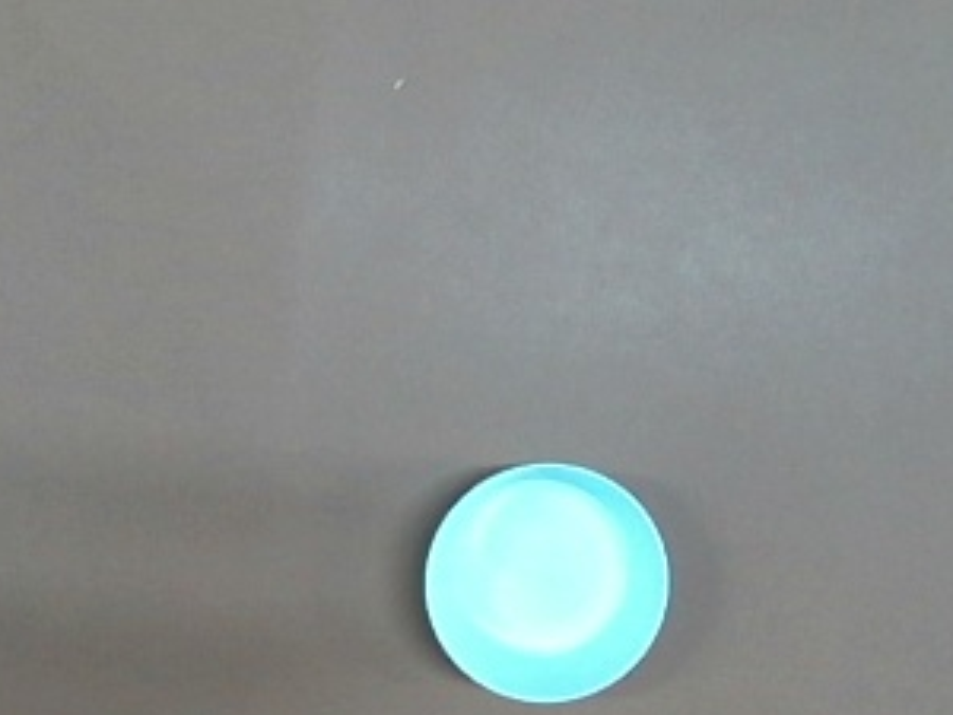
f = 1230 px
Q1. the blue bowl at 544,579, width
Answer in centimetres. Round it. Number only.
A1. 12

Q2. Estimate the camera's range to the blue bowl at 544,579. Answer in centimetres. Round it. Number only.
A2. 63

